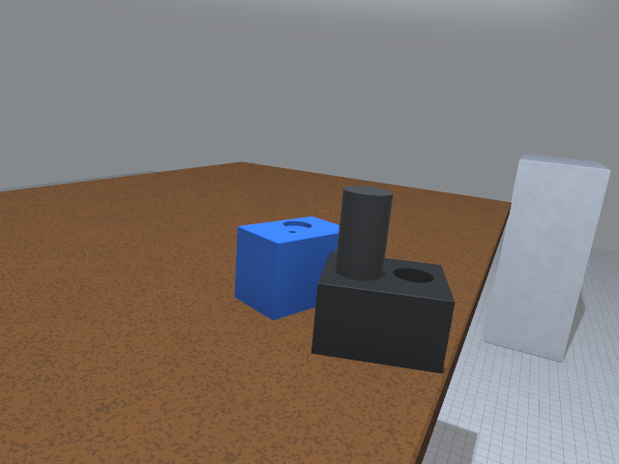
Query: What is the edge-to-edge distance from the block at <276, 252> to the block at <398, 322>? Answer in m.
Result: 0.009
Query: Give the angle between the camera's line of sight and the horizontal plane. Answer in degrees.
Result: 15
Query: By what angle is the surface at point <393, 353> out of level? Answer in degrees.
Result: 90
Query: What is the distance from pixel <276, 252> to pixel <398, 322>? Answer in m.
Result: 0.114
